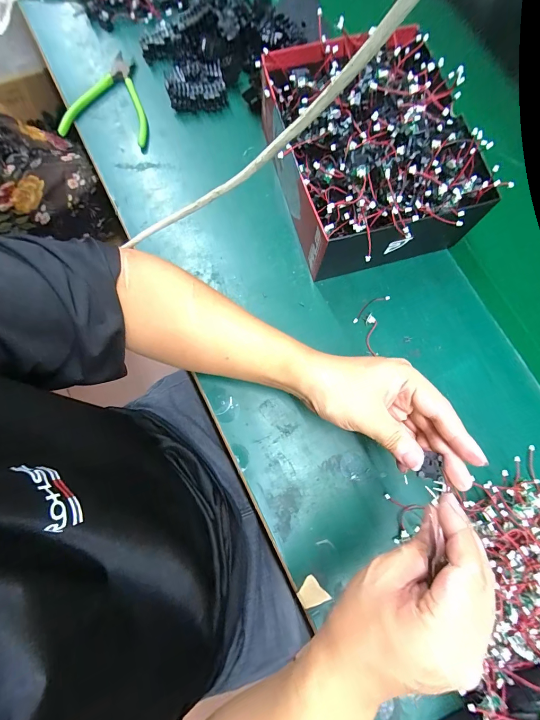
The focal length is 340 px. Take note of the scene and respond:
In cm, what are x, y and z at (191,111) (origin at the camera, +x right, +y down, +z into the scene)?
(-10.4, -32.9, 44.4)

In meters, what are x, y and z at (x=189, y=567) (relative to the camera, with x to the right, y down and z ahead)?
(-0.081, 0.207, 0.335)

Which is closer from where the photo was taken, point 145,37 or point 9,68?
point 145,37

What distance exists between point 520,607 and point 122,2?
0.840 meters

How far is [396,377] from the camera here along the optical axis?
0.903ft

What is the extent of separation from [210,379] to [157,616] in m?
0.217

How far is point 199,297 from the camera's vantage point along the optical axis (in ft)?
1.060

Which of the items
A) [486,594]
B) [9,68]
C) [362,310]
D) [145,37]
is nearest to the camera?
[486,594]

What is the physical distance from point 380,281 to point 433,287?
64mm

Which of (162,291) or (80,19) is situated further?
(80,19)

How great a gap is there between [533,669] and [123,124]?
0.741m

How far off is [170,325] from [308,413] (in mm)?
176

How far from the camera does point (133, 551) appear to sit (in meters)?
0.269

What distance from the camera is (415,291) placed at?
40.5 centimetres

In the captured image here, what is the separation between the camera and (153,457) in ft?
1.223

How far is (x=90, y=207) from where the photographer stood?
733mm

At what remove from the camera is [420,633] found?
0.196 meters

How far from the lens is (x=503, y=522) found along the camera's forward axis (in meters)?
0.325

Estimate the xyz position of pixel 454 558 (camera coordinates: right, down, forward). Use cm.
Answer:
(11.6, 12.4, 21.0)

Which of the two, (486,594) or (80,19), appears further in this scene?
(80,19)

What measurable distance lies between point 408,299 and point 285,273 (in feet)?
0.499

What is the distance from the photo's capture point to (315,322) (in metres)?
0.395

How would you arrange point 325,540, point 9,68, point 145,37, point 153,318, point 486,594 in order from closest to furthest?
1. point 486,594
2. point 153,318
3. point 325,540
4. point 145,37
5. point 9,68
